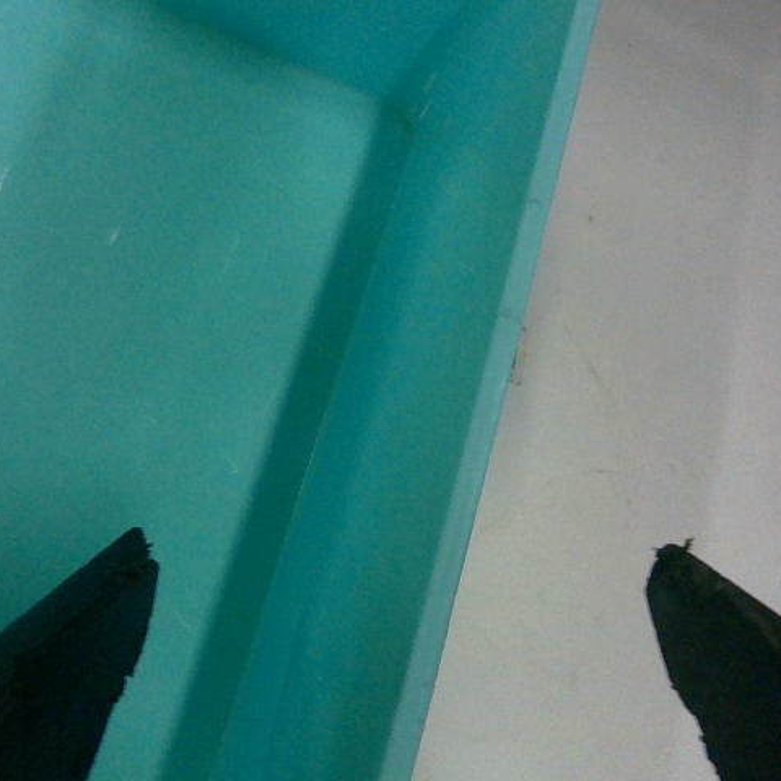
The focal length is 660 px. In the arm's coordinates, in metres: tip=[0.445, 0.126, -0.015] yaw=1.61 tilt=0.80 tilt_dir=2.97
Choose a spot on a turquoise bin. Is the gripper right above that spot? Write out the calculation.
Turquoise bin: at (171, 267)
Going straight down, the gripper lands at: (398, 551)
Error right in the picture ≈ -0.044 m
Error up in the picture ≈ 0.083 m
Picture right, in the arm's axes = (cos(yaw), sin(yaw)) = (cos(1.61), sin(1.61)) = (-0.039, 0.999)
Picture up, in the arm's axes = (-sin(yaw), cos(yaw)) = (-0.999, -0.039)
Move = error right * picture right + error up * picture up = -0.044 * (-0.039, 0.999) + 0.083 * (-0.999, -0.039) = (-0.081, -0.047) m
New position = tip + move = (0.445, 0.126) + (-0.081, -0.047) = (0.364, 0.079) m
Distance to move = sqrt((-0.081)^2 + (-0.047)^2) = 0.094 m
Lined up (within 0.02 m)? 0.094 >= 0.02, so no
